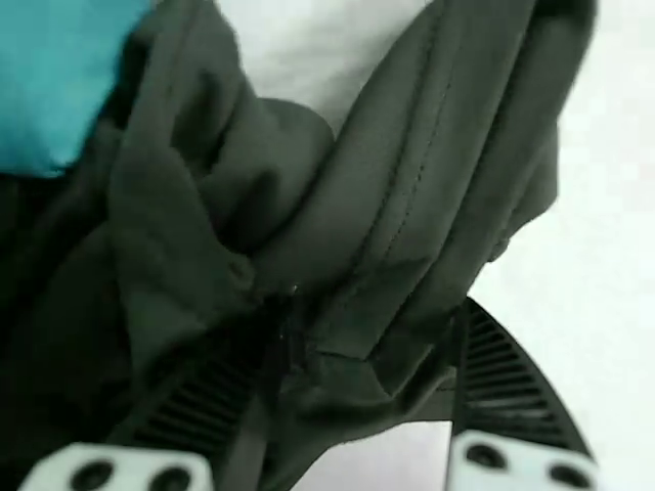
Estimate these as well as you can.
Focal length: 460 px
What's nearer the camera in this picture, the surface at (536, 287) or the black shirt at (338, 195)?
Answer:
The black shirt at (338, 195)
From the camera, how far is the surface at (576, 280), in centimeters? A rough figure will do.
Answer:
15 centimeters
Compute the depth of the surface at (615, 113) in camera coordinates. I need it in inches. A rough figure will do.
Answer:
5 inches
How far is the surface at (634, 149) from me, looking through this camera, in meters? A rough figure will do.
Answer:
0.14 meters
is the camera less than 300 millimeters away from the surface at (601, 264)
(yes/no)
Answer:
Yes
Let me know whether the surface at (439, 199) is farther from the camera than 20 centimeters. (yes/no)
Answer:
No
